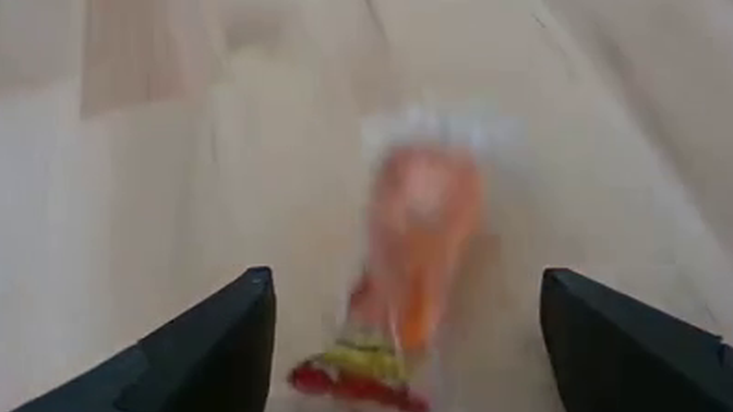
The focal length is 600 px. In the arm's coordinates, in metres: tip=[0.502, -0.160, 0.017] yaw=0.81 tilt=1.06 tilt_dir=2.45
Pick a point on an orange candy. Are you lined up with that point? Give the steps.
Orange candy: at (410, 279)
Spot straight below the gripper: (412, 301)
Offset right in the picture ~ 0.001 m
Offset up in the picture ~ 0.005 m
Picture right, in the arm's axes = (cos(yaw), sin(yaw)) = (cos(0.81), sin(0.81)) = (0.689, 0.724)
Picture up, in the arm's axes = (-sin(yaw), cos(yaw)) = (-0.724, 0.689)
Move = offset right * picture right + offset up * picture up = 0.001 * (0.689, 0.724) + 0.005 * (-0.724, 0.689) = (-0.003, 0.004) m
Goal = tip + move = (0.502, -0.160) + (-0.003, 0.004) = (0.499, -0.156) m
Distance to move = sqrt((-0.003)**2 + 0.004**2) = 0.005 m
Lined up (within 0.02 m)? 0.005 < 0.02, so yes
